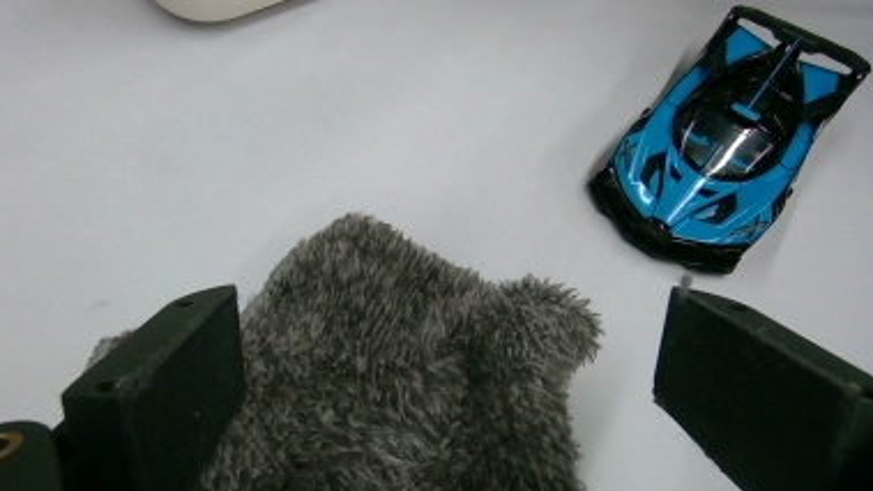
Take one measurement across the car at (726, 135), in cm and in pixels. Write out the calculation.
Actual span ≈ 6.6 cm
Endpoints: (666, 90), (792, 184)
Apparent span = √((792 − 666)² + (184 − 90)²) = 157 px
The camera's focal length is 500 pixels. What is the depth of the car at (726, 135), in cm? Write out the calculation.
Depth = focal length × actual span / apparent span = 500 × 6.6 / 157 = 21.0 cm
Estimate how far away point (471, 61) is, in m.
0.27
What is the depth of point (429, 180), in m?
0.22
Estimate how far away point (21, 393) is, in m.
0.16
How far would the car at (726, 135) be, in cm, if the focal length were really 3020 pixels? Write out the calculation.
Depth = focal length × actual span / apparent span = 3020 × 6.6 / 157 = 127.0 cm
